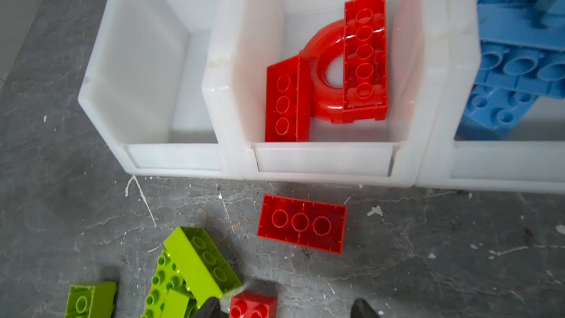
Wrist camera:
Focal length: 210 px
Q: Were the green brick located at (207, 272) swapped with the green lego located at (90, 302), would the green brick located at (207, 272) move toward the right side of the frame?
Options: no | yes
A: no
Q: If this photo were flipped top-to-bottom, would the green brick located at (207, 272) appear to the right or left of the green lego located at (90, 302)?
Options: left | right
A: right
